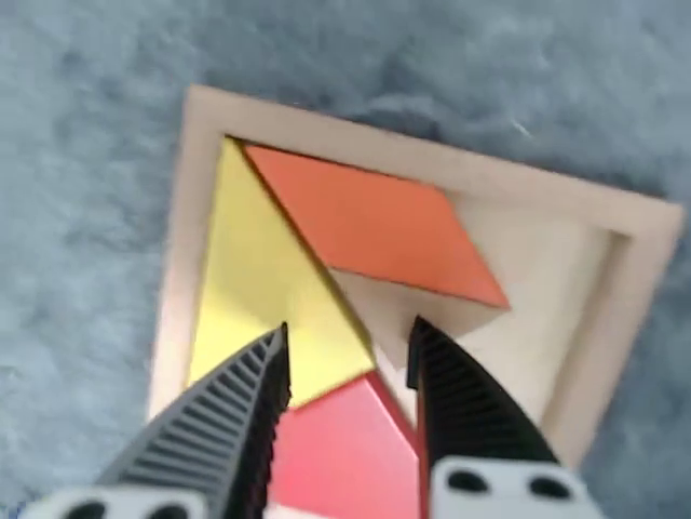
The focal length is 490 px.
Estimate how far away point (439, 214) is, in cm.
12.1
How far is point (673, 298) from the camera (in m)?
0.128
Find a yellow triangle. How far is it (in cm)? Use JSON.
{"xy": [260, 271], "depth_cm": 12.8}
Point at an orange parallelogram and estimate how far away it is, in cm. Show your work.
Position in the image: (373, 222)
Edge pixels: (364, 275), (388, 175)
Size in the image = √((388 - 364)² + (275 - 175)²) = 103 px
Real size ≈ 2.6 cm
Distance = focal length × real size / size in the image = 490 × 2.6 / 103 = 12.4 cm
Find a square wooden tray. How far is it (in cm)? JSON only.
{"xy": [637, 271], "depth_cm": 12.5}
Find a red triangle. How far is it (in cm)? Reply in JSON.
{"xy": [346, 455], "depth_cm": 14.1}
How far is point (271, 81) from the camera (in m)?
0.123
